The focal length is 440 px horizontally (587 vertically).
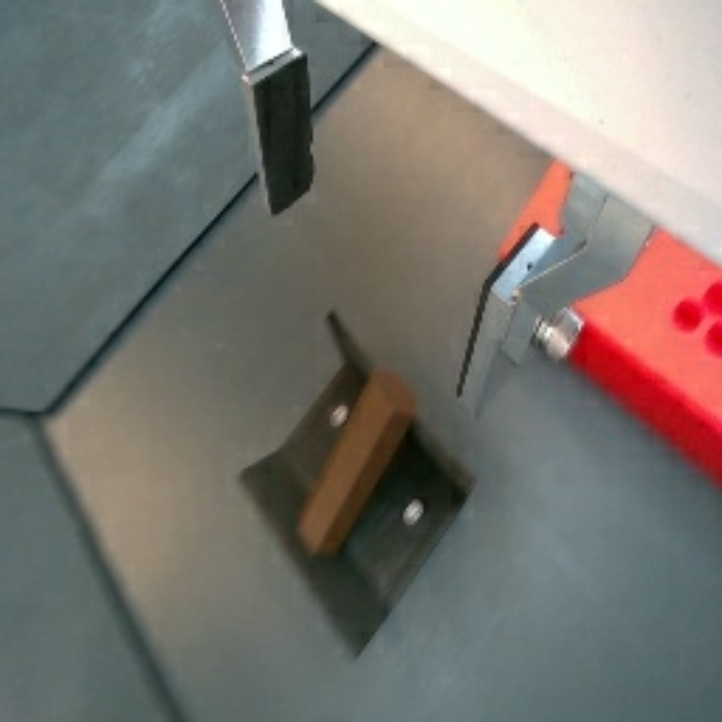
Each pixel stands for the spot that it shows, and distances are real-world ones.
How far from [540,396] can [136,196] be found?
35.3 cm

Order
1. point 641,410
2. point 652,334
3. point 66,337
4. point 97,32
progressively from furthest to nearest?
point 66,337
point 97,32
point 641,410
point 652,334

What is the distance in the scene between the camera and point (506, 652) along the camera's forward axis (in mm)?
286

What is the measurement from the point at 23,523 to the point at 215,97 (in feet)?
0.994

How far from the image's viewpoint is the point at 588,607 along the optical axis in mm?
285

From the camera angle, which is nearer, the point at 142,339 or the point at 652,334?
the point at 652,334

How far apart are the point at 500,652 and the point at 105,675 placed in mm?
267

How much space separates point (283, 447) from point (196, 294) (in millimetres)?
139

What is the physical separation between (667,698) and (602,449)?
116 mm

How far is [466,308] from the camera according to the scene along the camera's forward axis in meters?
0.351

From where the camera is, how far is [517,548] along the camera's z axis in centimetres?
30.1

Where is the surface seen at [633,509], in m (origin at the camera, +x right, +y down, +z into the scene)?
(0.190, 0.075, 0.295)

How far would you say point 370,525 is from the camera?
31.3 cm

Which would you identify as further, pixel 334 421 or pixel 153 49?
pixel 153 49

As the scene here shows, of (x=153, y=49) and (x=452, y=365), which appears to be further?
(x=153, y=49)

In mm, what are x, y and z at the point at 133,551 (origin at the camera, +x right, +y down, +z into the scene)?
(-172, 112, 343)

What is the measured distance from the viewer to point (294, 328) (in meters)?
0.370

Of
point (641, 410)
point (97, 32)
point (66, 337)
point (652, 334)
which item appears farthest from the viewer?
point (66, 337)

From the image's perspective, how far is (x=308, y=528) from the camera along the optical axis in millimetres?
291

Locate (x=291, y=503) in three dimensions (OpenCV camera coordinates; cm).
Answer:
(-4.3, 7.6, 31.2)

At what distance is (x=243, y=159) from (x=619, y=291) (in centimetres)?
31.7

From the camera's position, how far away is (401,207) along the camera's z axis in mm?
383

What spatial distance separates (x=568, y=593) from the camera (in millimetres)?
289
